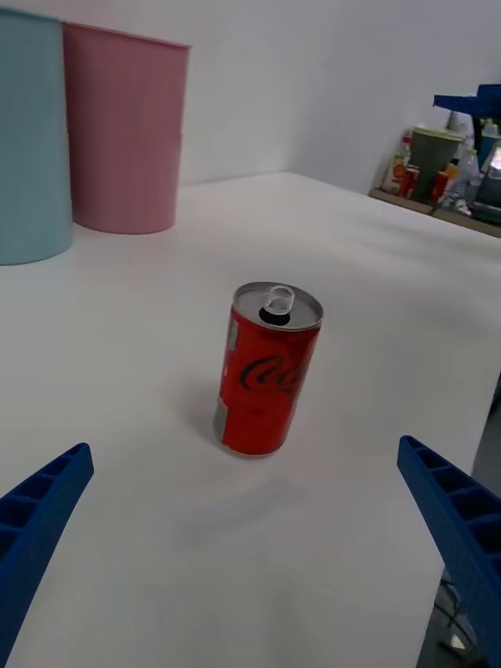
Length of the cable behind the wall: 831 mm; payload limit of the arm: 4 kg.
Range to the can located at x=265, y=371? Measure in centimeters.
Answer:
23
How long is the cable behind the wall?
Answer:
The cable behind the wall is 831 mm long.
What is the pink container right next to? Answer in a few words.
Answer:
A light blue container
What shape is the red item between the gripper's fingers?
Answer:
It is a cylinder with a flat, round top.
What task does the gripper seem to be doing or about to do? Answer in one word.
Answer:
Grasping
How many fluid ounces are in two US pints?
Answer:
There are 32 US fluid ounces in two US pints.
